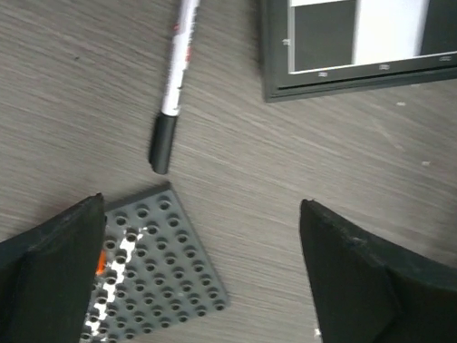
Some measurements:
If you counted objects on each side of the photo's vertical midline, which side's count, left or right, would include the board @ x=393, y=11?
right
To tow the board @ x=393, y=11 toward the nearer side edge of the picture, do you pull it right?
yes
